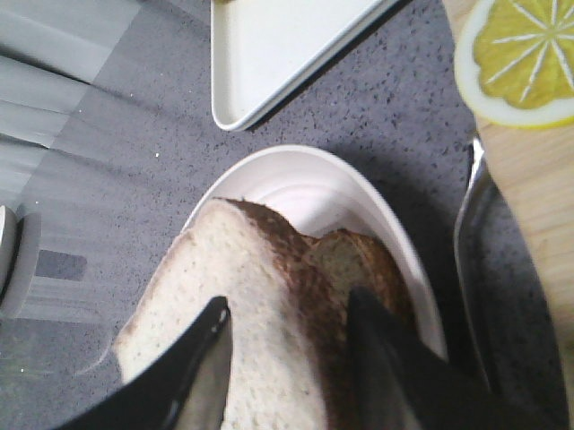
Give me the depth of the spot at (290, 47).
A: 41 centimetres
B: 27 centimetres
B
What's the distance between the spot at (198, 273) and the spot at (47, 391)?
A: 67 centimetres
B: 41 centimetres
B
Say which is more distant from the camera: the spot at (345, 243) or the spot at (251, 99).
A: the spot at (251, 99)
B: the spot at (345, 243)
A
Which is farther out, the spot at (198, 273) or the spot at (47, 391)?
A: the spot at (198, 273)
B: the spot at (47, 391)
B
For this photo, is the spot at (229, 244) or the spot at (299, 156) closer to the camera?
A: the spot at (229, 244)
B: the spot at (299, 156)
A
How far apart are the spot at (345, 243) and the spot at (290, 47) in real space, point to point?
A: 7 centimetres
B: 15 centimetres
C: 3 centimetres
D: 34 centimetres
B
